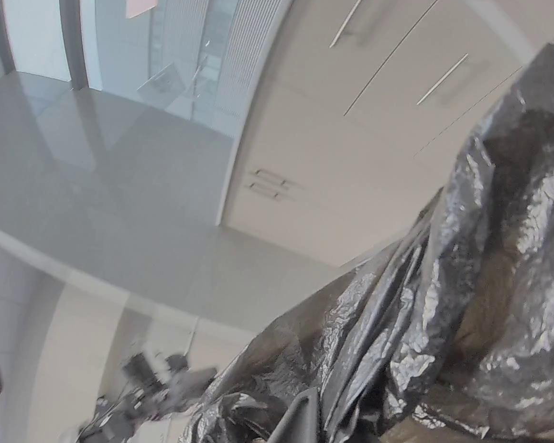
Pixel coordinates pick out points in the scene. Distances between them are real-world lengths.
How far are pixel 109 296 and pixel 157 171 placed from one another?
6.007 feet

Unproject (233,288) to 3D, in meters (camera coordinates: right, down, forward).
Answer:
(-0.199, 0.296, 1.100)

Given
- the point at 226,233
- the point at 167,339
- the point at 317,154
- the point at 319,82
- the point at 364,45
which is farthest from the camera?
the point at 167,339

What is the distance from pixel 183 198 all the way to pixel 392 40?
1.08m

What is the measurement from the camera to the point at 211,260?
112.6 cm

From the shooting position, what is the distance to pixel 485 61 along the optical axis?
357 millimetres

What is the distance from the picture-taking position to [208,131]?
144.5 centimetres

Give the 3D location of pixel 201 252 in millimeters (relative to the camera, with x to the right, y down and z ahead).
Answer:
(-346, 133, 1131)

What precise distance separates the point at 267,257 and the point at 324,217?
0.39 m

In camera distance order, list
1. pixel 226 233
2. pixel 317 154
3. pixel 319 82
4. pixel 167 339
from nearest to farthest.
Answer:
1. pixel 319 82
2. pixel 317 154
3. pixel 226 233
4. pixel 167 339

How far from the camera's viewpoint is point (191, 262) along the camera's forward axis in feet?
3.59

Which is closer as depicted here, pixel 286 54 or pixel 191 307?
pixel 286 54

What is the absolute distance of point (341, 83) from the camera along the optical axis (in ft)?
1.75

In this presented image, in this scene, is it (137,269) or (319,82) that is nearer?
(319,82)

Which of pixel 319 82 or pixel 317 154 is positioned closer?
pixel 319 82

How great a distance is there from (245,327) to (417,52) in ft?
3.63

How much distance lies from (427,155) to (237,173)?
62.1 centimetres

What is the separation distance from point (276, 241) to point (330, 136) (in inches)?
26.86

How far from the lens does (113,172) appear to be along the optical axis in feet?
3.80

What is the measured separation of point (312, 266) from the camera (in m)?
1.27

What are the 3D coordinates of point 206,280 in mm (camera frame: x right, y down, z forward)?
(-318, 254, 1078)

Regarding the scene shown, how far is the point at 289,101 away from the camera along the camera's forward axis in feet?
2.02

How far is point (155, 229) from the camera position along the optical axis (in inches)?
43.61
